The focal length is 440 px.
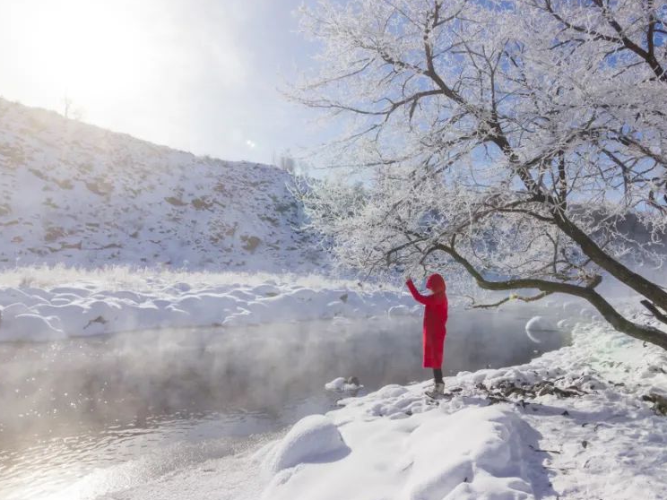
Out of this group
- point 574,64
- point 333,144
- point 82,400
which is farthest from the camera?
point 82,400

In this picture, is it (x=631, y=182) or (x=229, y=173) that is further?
(x=229, y=173)

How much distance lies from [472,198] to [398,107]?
172 centimetres

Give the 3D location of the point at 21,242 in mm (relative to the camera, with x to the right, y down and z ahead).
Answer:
(-17709, -563, 27958)

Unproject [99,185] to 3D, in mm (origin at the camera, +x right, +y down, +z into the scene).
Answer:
(-17727, -5063, 36253)

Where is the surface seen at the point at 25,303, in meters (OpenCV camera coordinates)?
(-9.19, 1.55, 14.78)

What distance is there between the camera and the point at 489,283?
222 inches

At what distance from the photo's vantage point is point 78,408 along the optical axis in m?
7.55

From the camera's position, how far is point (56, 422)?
22.7ft

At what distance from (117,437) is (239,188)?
40083 mm

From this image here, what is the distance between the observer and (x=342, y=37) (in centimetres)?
510

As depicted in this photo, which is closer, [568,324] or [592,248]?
[592,248]

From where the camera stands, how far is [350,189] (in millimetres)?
6173

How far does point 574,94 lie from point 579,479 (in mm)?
2902

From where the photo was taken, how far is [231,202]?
42.1m

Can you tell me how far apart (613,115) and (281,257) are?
3394 cm

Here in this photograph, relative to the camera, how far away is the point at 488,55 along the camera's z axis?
15.4ft

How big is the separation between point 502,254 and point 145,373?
24.5ft

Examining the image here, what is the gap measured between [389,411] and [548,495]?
119 inches

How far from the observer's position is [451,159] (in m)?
4.86

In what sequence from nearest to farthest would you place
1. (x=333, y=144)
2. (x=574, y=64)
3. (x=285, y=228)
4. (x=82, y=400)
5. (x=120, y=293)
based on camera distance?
(x=574, y=64) < (x=333, y=144) < (x=82, y=400) < (x=120, y=293) < (x=285, y=228)

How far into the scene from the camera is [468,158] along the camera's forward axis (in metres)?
4.73

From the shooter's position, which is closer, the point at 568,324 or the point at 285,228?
the point at 568,324
